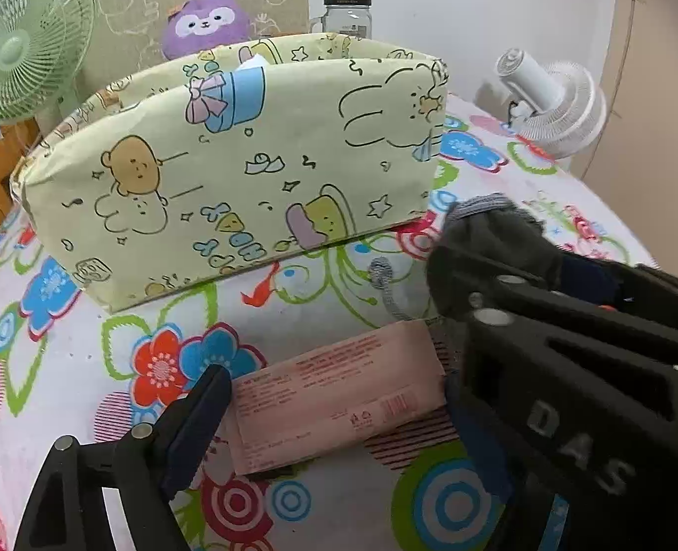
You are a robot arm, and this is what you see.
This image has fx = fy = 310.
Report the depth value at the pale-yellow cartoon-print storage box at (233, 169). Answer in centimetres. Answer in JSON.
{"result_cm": 10.6}

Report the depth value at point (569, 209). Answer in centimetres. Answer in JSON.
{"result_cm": 20.2}

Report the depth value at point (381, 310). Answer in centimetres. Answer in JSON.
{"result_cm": 14.2}

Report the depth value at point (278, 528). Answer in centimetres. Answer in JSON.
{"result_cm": 8.1}

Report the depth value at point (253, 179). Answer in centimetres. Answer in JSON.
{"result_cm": 11.3}

